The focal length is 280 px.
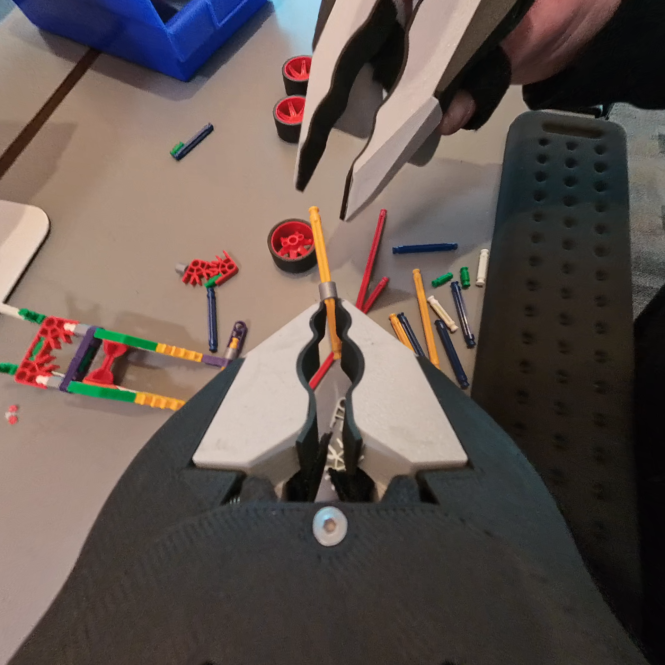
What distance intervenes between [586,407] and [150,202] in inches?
15.76

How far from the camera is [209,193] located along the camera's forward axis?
0.277 m

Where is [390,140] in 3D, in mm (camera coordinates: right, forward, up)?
(27, 130, 89)

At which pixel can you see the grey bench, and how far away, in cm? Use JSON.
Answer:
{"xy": [118, 201], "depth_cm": 27.8}

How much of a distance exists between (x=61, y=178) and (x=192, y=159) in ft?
0.452

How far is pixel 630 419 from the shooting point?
0.587ft

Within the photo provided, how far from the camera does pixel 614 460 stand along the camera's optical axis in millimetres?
172

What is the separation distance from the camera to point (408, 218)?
258 millimetres

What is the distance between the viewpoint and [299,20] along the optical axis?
35.6 cm

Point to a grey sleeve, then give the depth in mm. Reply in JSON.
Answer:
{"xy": [328, 290], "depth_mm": 149}

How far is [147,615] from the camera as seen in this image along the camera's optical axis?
40 millimetres

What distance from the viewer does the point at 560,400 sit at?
0.185 meters

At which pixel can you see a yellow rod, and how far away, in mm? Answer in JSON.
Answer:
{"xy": [320, 248], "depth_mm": 153}

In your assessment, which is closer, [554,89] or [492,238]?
[554,89]

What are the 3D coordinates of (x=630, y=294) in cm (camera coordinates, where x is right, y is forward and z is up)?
(21.9, 20.5, 2.8)

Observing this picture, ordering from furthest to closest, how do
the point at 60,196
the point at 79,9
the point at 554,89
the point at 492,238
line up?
the point at 79,9 → the point at 60,196 → the point at 492,238 → the point at 554,89

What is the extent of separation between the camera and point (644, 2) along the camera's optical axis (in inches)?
5.67

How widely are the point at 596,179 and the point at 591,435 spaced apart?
0.213 metres

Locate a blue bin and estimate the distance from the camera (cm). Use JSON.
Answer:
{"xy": [151, 32], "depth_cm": 28.4}

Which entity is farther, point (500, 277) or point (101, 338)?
point (500, 277)

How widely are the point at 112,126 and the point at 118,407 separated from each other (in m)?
0.313
